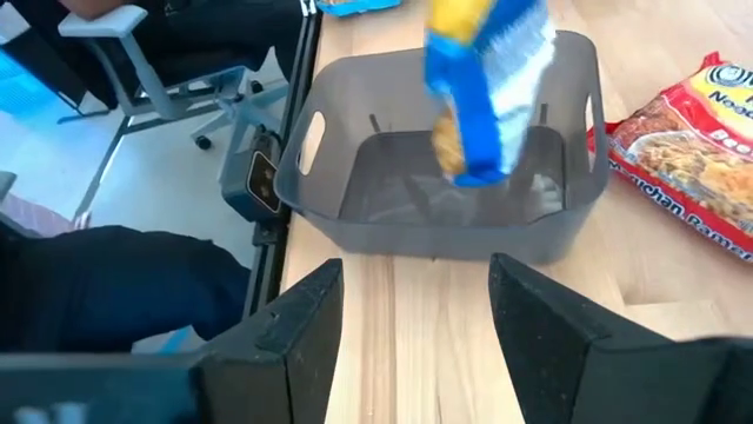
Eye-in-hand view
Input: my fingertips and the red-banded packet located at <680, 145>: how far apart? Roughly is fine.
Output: 0.23 m
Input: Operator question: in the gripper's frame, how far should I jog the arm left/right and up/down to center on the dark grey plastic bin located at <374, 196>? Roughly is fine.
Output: left 0.01 m; down 0.05 m
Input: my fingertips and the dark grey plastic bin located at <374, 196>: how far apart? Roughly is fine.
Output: 0.22 m
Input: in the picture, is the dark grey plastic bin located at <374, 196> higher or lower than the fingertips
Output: higher
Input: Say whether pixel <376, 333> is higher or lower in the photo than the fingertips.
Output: lower
